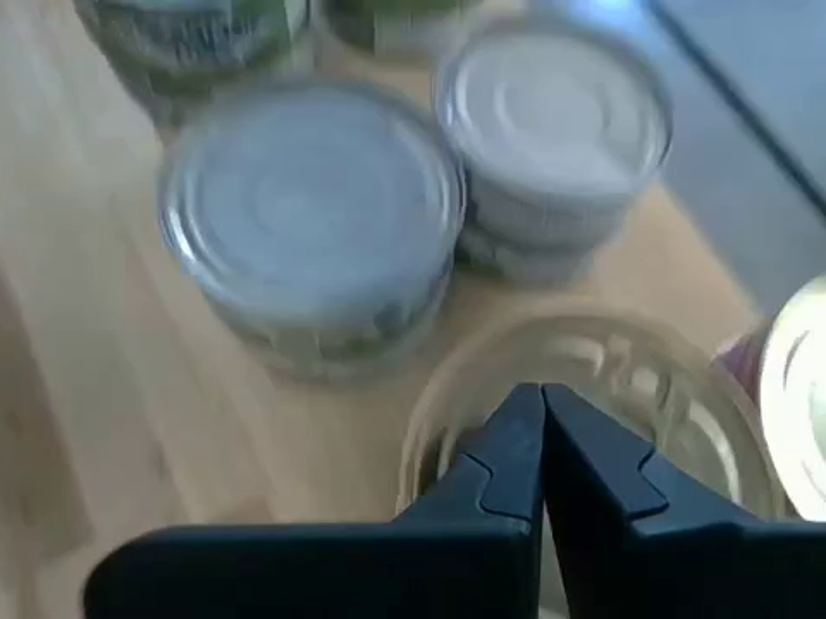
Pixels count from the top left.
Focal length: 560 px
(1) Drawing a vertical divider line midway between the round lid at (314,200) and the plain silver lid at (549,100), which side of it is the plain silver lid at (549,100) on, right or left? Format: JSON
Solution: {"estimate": "right"}
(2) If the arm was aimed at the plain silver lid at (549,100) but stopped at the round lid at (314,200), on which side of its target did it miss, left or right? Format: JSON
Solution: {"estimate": "left"}
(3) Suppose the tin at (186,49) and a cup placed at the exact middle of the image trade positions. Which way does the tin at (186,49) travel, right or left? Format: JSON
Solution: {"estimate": "right"}
